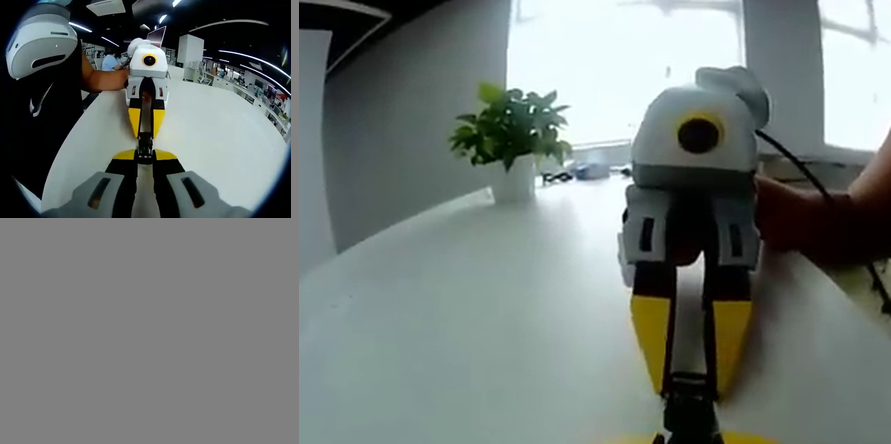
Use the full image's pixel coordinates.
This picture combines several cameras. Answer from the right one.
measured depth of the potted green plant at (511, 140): 840mm.
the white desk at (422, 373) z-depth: 190mm.
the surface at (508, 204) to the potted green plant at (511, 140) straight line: 175mm.
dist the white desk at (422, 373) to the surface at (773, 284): 290mm.
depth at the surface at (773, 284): 241mm.
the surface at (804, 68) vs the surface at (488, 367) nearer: The surface at (488, 367).
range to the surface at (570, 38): 2220mm.
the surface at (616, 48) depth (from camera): 2185mm.
